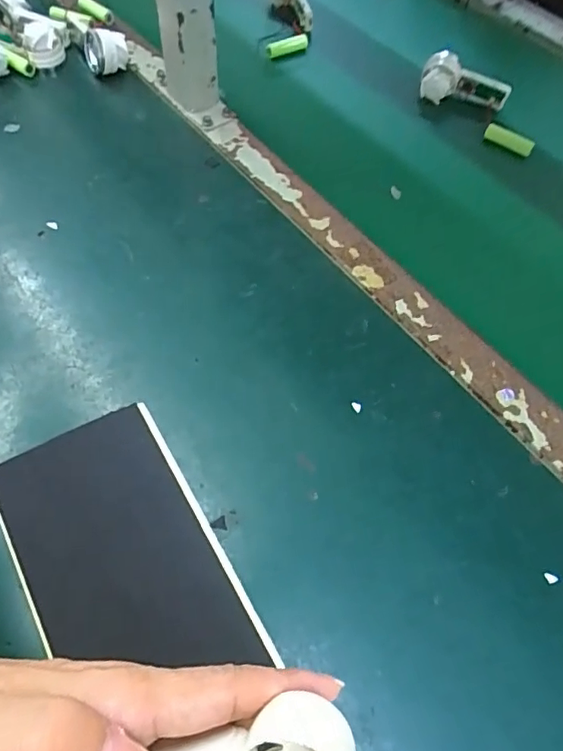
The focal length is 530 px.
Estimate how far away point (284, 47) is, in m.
0.597
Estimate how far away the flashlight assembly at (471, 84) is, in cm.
55.6
